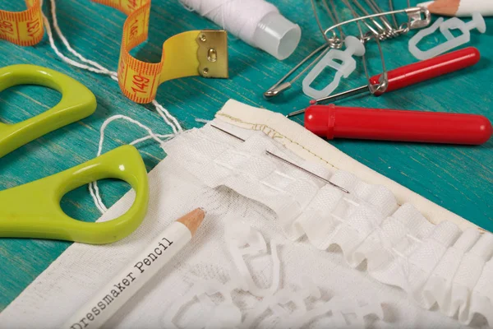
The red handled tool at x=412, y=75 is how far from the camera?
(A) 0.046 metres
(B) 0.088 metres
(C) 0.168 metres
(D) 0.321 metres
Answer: (D)
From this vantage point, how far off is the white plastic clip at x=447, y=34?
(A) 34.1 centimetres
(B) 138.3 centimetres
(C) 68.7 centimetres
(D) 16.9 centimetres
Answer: (A)
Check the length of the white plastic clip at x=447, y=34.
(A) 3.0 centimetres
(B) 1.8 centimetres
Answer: (A)
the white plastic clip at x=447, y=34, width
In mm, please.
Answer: 13 millimetres
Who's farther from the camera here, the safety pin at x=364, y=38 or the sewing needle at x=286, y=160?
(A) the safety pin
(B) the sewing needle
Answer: (A)
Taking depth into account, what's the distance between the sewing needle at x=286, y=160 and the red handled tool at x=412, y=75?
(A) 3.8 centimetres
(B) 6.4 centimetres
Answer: (B)
